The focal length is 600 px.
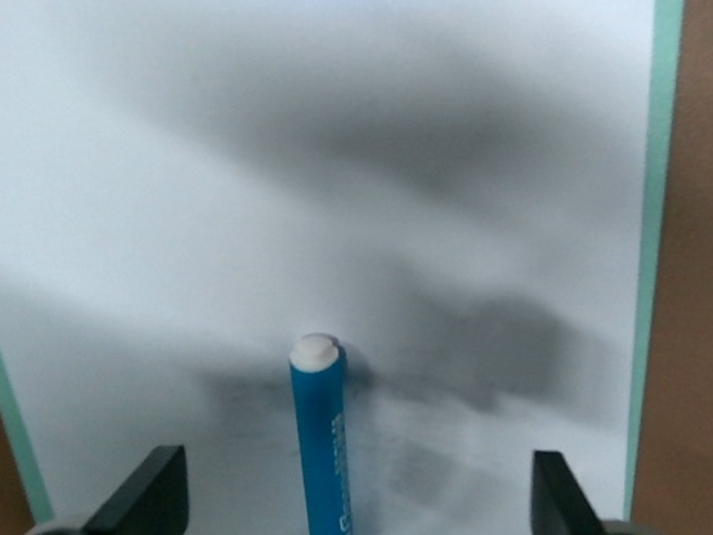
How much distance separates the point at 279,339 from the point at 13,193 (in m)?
0.09

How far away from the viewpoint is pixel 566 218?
0.17m

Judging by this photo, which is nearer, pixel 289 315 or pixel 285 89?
pixel 285 89

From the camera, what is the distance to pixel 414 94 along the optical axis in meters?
0.16

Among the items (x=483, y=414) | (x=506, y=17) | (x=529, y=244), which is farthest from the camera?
(x=483, y=414)

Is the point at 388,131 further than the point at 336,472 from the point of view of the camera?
No

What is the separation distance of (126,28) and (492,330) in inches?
5.40

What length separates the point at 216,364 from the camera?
0.20 meters

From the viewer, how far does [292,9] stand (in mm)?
158

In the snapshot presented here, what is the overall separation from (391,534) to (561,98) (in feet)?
0.53

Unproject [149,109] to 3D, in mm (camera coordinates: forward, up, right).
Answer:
(173, 45, -59)

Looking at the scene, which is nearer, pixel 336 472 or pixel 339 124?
pixel 339 124

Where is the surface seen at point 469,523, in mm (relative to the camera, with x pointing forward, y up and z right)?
(211, -92, 41)

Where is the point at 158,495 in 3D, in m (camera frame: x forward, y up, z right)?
(0.138, -0.051, -0.044)

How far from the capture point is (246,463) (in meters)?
0.21

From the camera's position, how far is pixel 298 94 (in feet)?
0.54

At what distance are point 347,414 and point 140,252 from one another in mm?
85

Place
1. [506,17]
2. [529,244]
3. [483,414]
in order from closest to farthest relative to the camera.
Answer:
[506,17], [529,244], [483,414]

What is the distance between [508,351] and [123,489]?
0.371 feet

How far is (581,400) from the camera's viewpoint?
0.19 m

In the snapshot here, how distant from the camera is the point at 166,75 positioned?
6.65 inches

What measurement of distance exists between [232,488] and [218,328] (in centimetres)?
6.4

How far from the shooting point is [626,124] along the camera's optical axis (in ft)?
0.51
